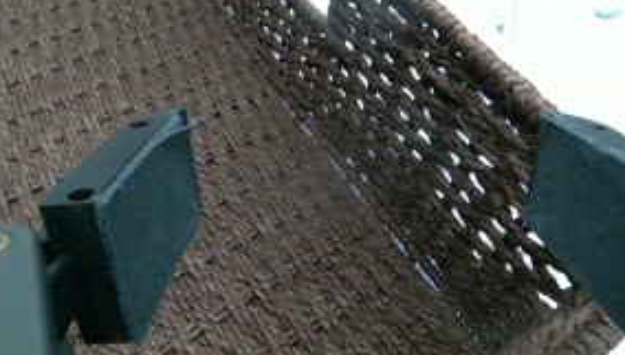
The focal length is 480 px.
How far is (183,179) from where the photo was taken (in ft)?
0.343

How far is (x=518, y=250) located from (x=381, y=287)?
0.077m

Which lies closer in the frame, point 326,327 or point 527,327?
point 527,327

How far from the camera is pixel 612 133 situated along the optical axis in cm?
8.9

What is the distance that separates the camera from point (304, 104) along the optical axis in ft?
0.855

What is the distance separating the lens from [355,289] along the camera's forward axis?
0.713 feet

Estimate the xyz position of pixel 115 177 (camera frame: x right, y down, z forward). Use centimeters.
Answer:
(-3.2, 0.0, 8.1)

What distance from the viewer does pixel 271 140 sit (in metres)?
0.262

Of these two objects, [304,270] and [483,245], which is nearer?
[483,245]

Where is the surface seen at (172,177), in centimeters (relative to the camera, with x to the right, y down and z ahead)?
(-2.8, 0.0, 9.9)

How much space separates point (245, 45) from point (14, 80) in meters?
0.131

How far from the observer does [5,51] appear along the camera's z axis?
28.7 cm

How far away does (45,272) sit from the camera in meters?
0.069

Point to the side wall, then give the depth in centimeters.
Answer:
(421, 128), 17.8 centimeters

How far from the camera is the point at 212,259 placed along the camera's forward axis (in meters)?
0.223

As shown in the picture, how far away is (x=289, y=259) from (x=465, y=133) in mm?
106

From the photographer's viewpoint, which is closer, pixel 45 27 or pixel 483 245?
pixel 483 245

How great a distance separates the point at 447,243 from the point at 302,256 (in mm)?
69
